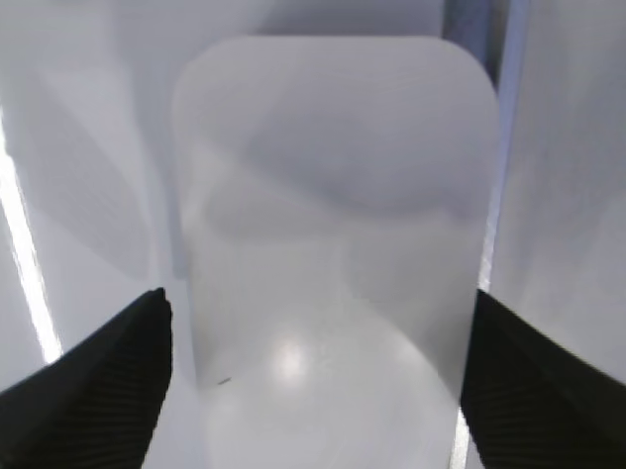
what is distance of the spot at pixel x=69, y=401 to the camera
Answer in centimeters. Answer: 7.6
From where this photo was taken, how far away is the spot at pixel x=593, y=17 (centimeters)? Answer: 12.6
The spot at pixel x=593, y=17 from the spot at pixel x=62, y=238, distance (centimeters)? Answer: 16.5
